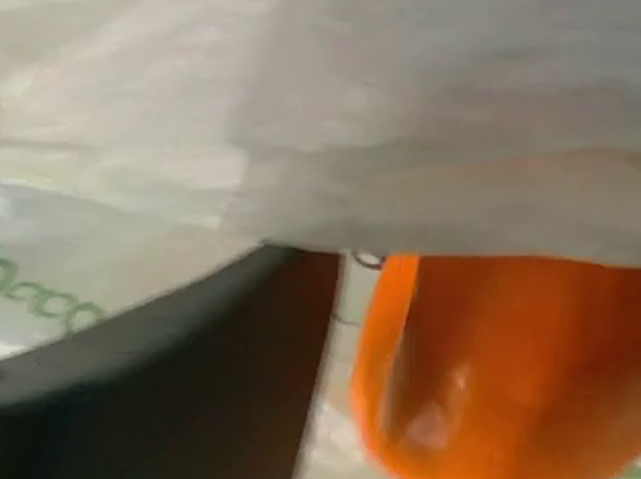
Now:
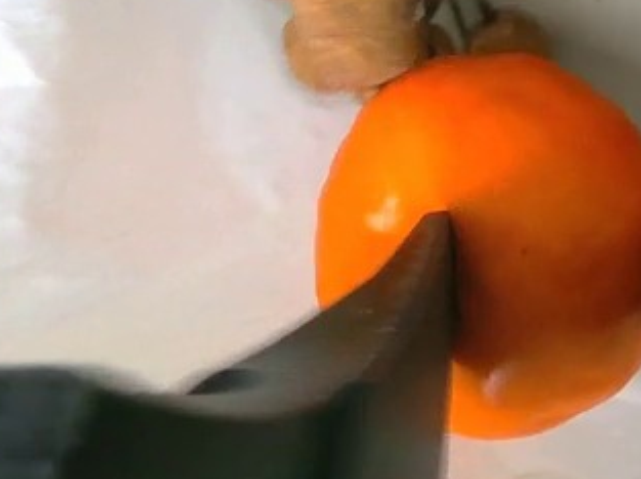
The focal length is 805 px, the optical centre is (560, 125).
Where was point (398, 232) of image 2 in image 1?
moved
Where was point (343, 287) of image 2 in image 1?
moved
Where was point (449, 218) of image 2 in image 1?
moved
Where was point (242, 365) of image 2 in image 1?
on the gripper
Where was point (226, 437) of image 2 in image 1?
on the gripper
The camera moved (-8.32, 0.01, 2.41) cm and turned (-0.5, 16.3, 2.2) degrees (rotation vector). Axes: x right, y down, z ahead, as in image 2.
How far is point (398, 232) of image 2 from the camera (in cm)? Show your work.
Same point in image 1: it moved, so can't triangulate
Depth by eye ≈ 14.6 cm
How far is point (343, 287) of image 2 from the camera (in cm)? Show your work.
Same point in image 1: it moved, so can't triangulate
Depth by eye ≈ 15.8 cm
